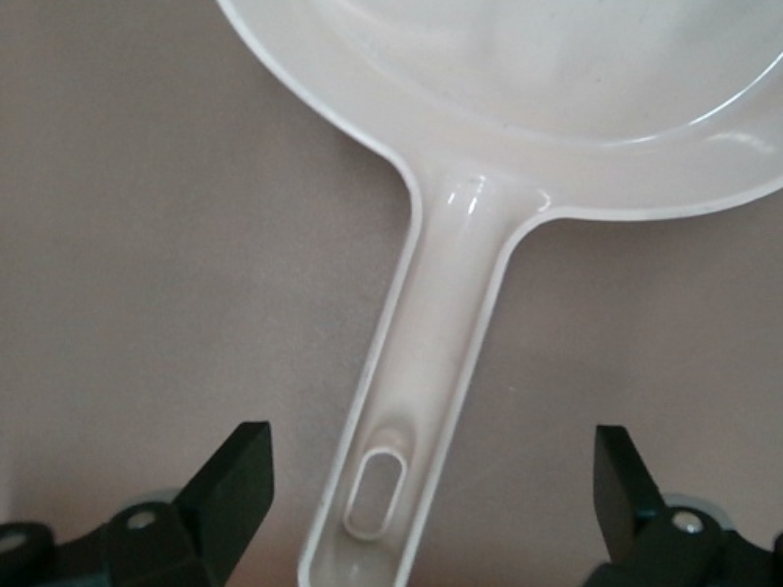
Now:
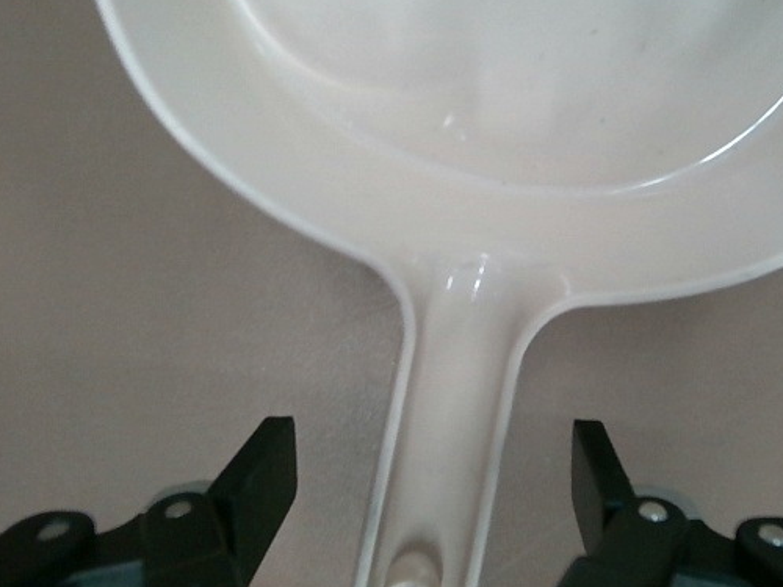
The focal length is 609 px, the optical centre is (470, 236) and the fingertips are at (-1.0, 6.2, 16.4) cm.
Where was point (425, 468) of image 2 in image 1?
[411, 354]
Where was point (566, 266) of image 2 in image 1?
[551, 189]
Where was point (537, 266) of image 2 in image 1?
[527, 188]
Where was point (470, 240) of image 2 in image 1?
[472, 163]
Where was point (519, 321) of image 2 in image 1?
[507, 229]
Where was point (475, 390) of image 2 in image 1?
[465, 286]
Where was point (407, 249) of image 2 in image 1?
[420, 159]
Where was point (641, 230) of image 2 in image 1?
[621, 174]
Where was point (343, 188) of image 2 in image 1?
[367, 103]
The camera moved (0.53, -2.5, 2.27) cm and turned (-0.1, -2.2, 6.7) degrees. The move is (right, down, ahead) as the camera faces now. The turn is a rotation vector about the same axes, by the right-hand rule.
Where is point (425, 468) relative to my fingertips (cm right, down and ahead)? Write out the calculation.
Same point in image 1: (411, 354)
Lens distortion: small
With the camera's turn undone = (411, 354) rotated by (0.1, 2.2, -6.7) degrees = (449, 357)
Shift in y = 357 - 468 = -111 px
Pixels from centre = 357 - 236 = 121 px
Depth = (focal length · move down - pixels from centre · move ahead) / shift = (609 · (-2.5) - 121 · 2.27) / (-111) = (-1522.5 - 274.67) / (-111) = -1797.17 / (-111) = 16.2 cm
Right of the camera = (x - centre x) · depth / focal length = (425 - 470) · 16.2 / 609 = -1.2 cm
Down from the camera = (y - centre y) · depth / focal length = (468 - 236) · 16.2 / 609 = 6.2 cm
Offset = (right, down, depth) - fingertips = (-1.2, 6.2, 16.2) - (-1.0, 6.2, 16.4) = (-0.2, 0.0, -0.2) cm
Would closing now pinch that exact spot? yes
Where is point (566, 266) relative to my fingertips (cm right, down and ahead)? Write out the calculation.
Same point in image 1: (551, 189)
Lens distortion: small
With the camera's turn undone = (551, 189) rotated by (0.1, 2.2, -6.7) degrees = (569, 177)
Shift in y = 177 - 266 = -89 px
Pixels from centre = 177 - 236 = -59 px
Depth = (focal length · move down - pixels from centre · move ahead) / shift = (609 · (-2.5) - (-59) · 2.27) / (-89) = (-1522.5 - (-133.93)) / (-89) = -1388.57 / (-89) = 15.6 cm
Right of the camera = (x - centre x) · depth / focal length = (566 - 470) · 15.6 / 609 = 2.5 cm
Down from the camera = (y - centre y) · depth / focal length = (266 - 236) · 15.6 / 609 = 0.8 cm
Offset = (right, down, depth) - fingertips = (2.5, 0.8, 15.6) - (-1.0, 6.2, 16.4) = (3.5, -5.4, -0.8) cm
Would closing now pinch that exact spot? no
